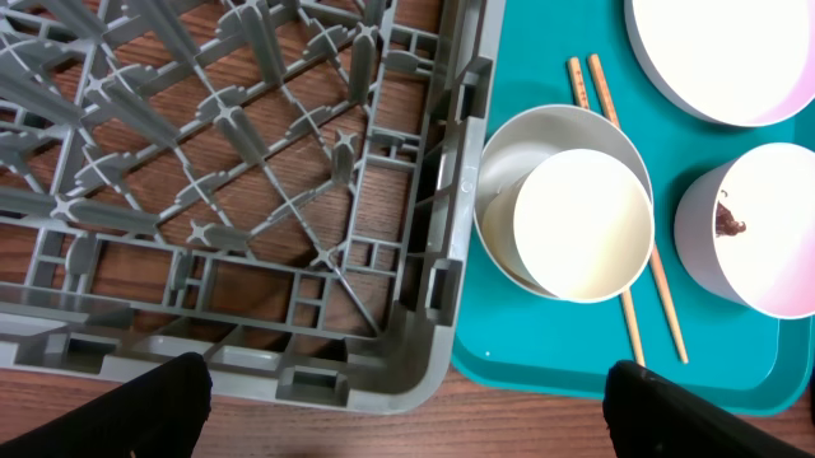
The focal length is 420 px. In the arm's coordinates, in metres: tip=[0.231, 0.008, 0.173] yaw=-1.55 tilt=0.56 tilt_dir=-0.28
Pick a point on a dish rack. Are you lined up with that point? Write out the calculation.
Dish rack: pixel (78, 331)
Where the gripper would land: (358, 304)
Error right in the image ≈ -0.124 m
Error up in the image ≈ -0.004 m
Image right, in the arm's axes = (cos(yaw), sin(yaw)) = (cos(-1.55), sin(-1.55)) = (0.021, -1.000)
Image up, in the arm's axes = (-sin(yaw), cos(yaw)) = (1.000, 0.021)
Move = error right × image right + error up × image up = -0.124 × (0.021, -1.000) + (-0.004) × (1.000, 0.021) = (-0.007, 0.124) m
Target = tip + move = (0.231, 0.008) + (-0.007, 0.124) = (0.224, 0.132) m
Distance to move = √((-0.007)² + 0.124²) = 0.124 m
Lined up (within 0.02 m)? 0.124 ≥ 0.02, so no
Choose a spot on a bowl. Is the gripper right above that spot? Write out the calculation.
Bowl: pixel (748, 261)
Where the gripper would land: (358, 304)
Error right in the image ≈ 0.290 m
Error up in the image ≈ 0.029 m
Image right, in the arm's axes = (cos(yaw), sin(yaw)) = (cos(-1.55), sin(-1.55)) = (0.021, -1.000)
Image up, in the arm's axes = (-sin(yaw), cos(yaw)) = (1.000, 0.021)
Move = error right × image right + error up × image up = 0.290 × (0.021, -1.000) + 0.029 × (1.000, 0.021) = (0.035, -0.289) m
Target = tip + move = (0.231, 0.008) + (0.035, -0.289) = (0.266, -0.281) m
Distance to move = √(0.035² + (-0.289)²) = 0.291 m
Lined up (within 0.02 m)? 0.291 ≥ 0.02, so no
